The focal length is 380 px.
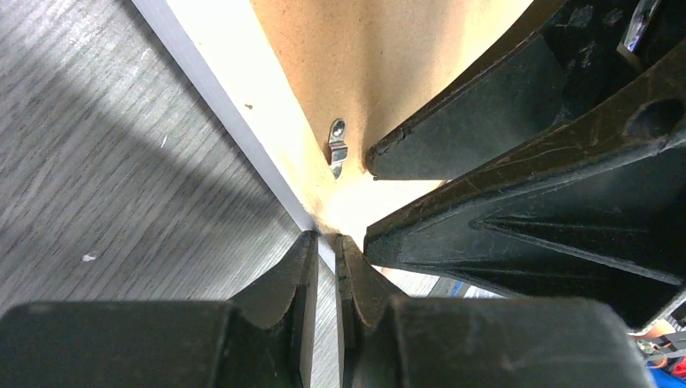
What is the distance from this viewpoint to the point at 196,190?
0.114 metres

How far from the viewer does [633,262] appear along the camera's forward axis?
0.097m

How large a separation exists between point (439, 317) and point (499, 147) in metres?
0.124

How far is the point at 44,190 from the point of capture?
0.275 ft

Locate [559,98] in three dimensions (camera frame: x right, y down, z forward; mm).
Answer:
(72, -32, 129)

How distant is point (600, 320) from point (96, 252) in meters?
0.110

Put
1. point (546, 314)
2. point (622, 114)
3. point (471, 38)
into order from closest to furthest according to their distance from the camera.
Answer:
1. point (546, 314)
2. point (622, 114)
3. point (471, 38)

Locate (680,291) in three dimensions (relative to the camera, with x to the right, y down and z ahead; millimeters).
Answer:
(81, 23, 94)

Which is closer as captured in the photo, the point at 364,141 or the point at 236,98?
the point at 236,98

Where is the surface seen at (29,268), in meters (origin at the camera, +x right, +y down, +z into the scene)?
(-0.075, 0.018, 0.088)

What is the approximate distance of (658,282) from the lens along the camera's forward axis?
0.100m

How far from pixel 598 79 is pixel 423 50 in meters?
0.060

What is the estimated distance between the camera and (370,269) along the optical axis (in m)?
0.103

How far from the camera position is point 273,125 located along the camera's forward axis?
9.9cm

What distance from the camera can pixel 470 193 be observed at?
0.100 m

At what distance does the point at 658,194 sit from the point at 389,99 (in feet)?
0.289

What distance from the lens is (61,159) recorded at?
0.274 feet

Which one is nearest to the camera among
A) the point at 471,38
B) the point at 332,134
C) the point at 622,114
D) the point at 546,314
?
the point at 546,314

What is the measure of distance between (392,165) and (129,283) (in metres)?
0.099

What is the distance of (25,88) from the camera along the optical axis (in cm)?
7.3

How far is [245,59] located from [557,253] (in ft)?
0.328

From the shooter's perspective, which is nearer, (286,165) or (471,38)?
(286,165)

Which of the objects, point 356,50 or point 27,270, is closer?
point 27,270
